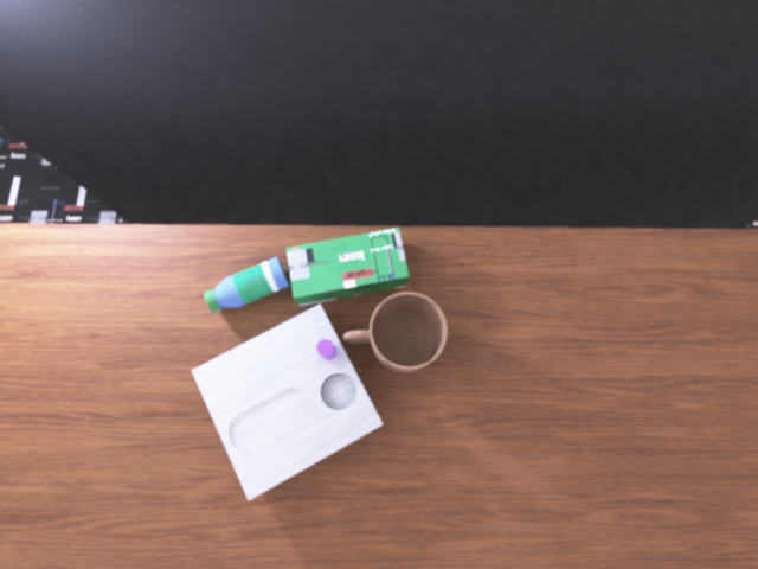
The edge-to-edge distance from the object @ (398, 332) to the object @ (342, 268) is 1.0 inches.
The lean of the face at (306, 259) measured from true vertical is 90 deg.
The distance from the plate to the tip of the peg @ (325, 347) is 1.9 inches.
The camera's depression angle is 75 deg.
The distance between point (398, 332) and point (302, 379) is 6.0 inches.
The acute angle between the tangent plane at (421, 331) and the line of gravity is 90 deg.
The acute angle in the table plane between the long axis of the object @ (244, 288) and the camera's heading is 64 deg.
